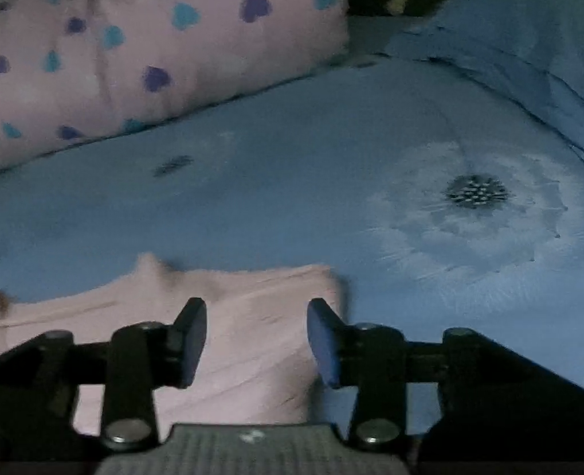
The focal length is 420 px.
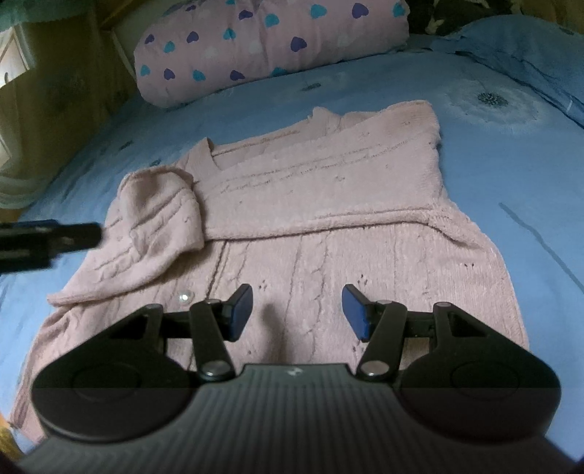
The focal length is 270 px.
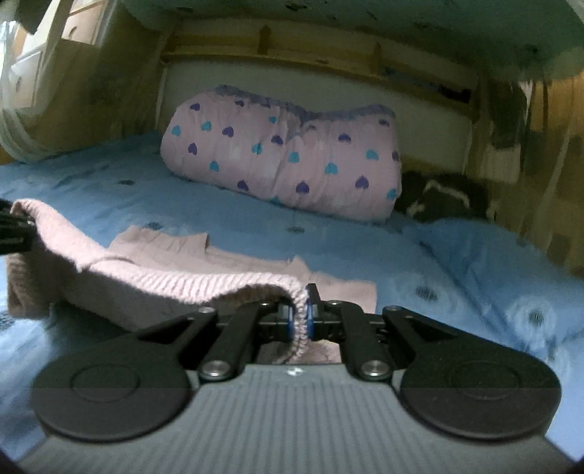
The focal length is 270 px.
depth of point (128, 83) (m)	1.115
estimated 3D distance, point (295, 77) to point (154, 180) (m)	0.930
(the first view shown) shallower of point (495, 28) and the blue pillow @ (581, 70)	blue pillow @ (581, 70)
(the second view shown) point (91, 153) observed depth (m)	0.861
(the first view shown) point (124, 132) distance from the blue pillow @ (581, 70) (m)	0.658
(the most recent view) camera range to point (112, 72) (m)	0.956
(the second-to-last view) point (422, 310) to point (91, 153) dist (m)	1.221
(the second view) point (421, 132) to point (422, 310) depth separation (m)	0.099
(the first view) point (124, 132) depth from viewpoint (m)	0.656
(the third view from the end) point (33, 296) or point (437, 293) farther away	point (33, 296)
